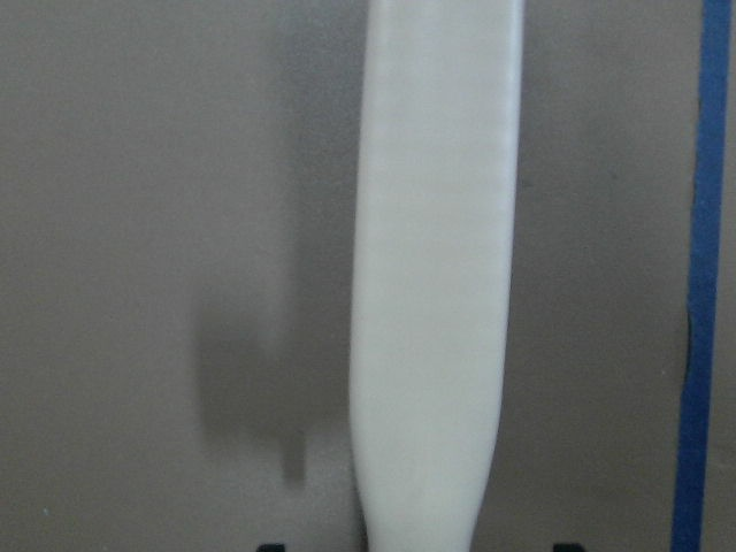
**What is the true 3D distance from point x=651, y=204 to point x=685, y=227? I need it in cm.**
1.4 cm

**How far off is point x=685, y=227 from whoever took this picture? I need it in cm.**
17.9 cm

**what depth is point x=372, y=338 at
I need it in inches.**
4.9 in

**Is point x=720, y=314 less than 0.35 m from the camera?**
Yes

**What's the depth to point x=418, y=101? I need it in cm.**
13.5 cm

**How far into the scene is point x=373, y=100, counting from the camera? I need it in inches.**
5.5 in

